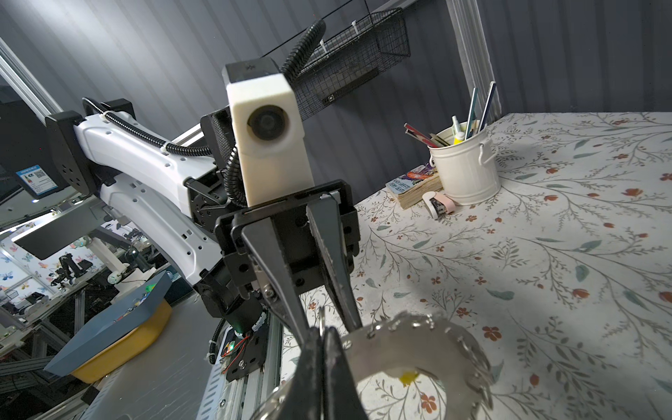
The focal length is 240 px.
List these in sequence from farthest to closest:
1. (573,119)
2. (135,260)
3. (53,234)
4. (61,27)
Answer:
1. (135,260)
2. (53,234)
3. (61,27)
4. (573,119)

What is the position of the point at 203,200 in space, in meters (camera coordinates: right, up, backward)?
(-0.136, 0.004, -0.267)

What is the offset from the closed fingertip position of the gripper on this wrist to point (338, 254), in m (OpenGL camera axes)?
(0.009, 0.024, -0.038)

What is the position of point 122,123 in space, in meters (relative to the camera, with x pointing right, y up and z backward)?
(-0.274, 0.104, -0.321)

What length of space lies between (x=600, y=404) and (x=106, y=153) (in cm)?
55.9

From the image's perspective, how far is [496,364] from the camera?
22.7 cm

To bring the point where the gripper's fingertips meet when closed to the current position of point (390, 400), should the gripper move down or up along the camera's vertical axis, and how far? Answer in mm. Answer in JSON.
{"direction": "down", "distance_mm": 144}

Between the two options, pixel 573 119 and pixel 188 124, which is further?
pixel 188 124

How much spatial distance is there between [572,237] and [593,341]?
130 millimetres

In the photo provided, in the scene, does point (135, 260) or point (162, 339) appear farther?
point (135, 260)

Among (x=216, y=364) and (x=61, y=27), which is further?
(x=61, y=27)

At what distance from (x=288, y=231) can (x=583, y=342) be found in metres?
0.278

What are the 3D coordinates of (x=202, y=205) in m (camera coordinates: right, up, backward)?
(-0.140, -0.001, -0.273)

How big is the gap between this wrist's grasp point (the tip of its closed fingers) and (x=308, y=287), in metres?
0.087

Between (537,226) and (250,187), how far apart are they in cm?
38.3

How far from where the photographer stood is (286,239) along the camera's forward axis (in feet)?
0.552

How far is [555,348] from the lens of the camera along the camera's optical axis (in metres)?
0.216

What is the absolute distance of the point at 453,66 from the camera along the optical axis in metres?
0.673

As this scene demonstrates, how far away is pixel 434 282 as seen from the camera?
0.337 metres

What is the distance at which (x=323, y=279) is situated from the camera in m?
0.180

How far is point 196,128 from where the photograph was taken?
0.619 m

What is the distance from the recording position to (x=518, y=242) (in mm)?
320

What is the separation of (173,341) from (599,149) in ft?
3.037

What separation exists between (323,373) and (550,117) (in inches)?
28.19

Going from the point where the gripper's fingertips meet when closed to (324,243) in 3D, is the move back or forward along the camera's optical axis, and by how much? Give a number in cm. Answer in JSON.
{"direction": "forward", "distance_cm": 4.4}

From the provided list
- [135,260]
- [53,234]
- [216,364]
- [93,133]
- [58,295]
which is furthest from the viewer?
[58,295]

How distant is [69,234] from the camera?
77.1cm
